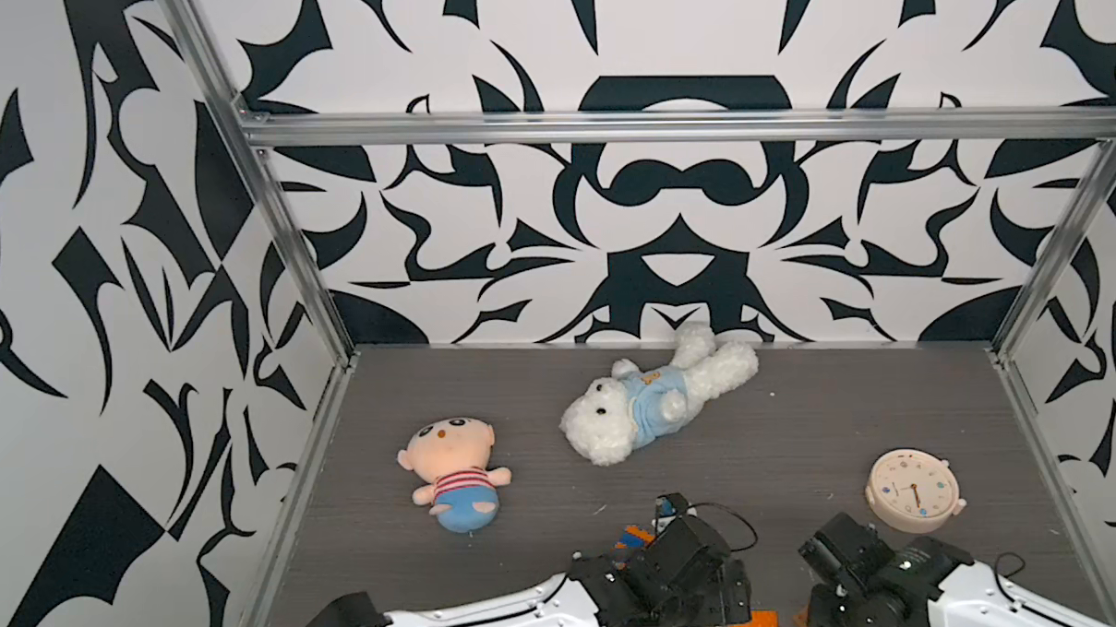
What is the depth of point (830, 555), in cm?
68.9
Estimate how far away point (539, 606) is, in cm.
54.4
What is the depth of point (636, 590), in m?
0.638
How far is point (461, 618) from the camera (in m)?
0.501
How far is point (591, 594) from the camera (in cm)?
59.5
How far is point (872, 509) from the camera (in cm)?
101.9
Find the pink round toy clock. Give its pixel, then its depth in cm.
(906, 486), 102.4 cm
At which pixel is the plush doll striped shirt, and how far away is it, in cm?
(456, 452), 99.0 cm
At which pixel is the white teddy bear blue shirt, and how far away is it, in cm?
(617, 413), 102.4 cm
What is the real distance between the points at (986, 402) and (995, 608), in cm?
74.4
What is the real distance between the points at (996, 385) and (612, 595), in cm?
90.4
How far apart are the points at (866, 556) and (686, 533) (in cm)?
17.8
